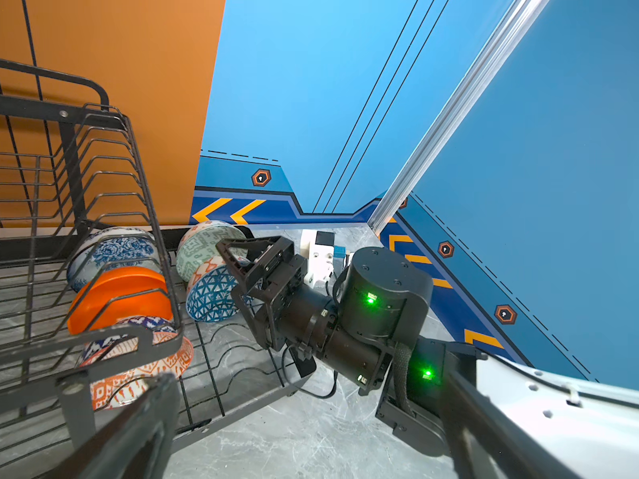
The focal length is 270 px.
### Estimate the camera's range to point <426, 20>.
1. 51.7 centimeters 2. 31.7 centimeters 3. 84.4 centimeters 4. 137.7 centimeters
1

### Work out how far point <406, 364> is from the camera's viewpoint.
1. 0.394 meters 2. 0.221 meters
2

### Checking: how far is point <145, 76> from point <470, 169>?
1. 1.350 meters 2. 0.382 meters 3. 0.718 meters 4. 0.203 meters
3

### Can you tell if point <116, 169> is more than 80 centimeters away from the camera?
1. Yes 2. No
2

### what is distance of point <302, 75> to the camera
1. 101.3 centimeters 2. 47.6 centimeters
2

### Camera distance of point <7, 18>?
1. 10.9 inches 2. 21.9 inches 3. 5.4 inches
1

